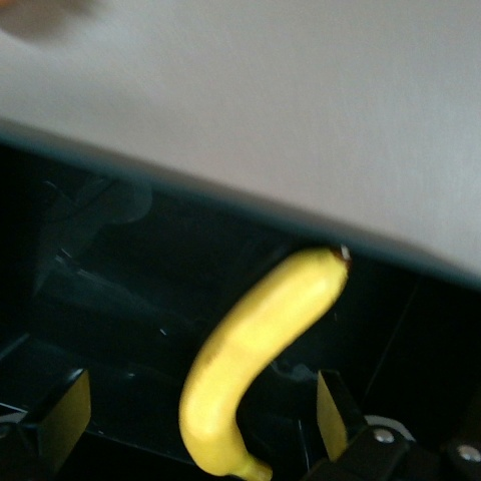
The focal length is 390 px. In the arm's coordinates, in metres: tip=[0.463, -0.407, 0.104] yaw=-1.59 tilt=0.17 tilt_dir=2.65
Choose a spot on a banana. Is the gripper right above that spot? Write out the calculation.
Banana: pixel (256, 331)
Spot straight below the gripper: (224, 297)
Offset right in the picture ≈ 0.022 m
Offset up in the picture ≈ -0.005 m
Picture right, in the arm's axes = (cos(yaw), sin(yaw)) = (cos(-1.59), sin(-1.59)) = (-0.019, -1.000)
Picture up, in the arm's axes = (-sin(yaw), cos(yaw)) = (1.000, -0.019)
Move = offset right * picture right + offset up * picture up = 0.022 * (-0.019, -1.000) + (-0.005) * (1.000, -0.019) = (-0.005, -0.022) m
Target = tip + move = (0.463, -0.407) + (-0.005, -0.022) = (0.458, -0.429) m
Distance to move = sqrt((-0.005)^2 + (-0.022)^2) = 0.023 m
Lined up (within 0.02 m)? 0.023 >= 0.02, so no
